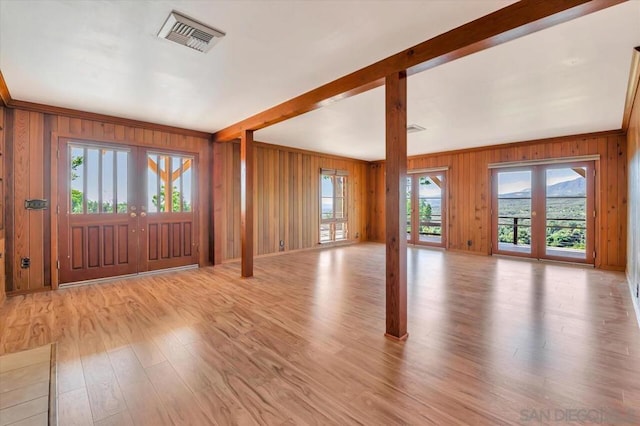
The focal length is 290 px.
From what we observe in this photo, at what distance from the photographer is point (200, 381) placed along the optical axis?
6.42 feet

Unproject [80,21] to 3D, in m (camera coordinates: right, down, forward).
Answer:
(-1.78, -1.42, 2.15)

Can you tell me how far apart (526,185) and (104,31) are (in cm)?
747

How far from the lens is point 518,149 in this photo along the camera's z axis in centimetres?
639

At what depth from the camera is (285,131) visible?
5.52 metres

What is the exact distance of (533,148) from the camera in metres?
6.20

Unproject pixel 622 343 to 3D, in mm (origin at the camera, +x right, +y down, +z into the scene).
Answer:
(2567, 1107, 2461)

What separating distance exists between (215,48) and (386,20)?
1.44 m

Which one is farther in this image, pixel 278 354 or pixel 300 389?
pixel 278 354

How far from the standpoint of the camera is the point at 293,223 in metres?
7.30

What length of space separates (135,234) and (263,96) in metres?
3.20

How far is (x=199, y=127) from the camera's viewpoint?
5180 millimetres

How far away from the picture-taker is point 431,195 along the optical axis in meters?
7.98

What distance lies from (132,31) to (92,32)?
0.33m

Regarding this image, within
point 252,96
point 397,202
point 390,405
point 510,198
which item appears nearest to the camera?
point 390,405

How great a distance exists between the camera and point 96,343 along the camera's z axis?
8.21 feet

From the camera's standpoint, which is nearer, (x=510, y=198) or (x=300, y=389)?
(x=300, y=389)

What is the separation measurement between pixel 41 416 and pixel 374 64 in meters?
3.51

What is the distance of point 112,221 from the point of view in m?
4.61

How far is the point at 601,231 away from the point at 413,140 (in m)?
3.86

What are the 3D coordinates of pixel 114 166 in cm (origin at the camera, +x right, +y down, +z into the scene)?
(-328, -74, 463)

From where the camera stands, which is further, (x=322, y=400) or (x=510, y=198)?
(x=510, y=198)

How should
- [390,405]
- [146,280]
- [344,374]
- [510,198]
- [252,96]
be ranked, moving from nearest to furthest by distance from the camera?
[390,405] < [344,374] < [252,96] < [146,280] < [510,198]
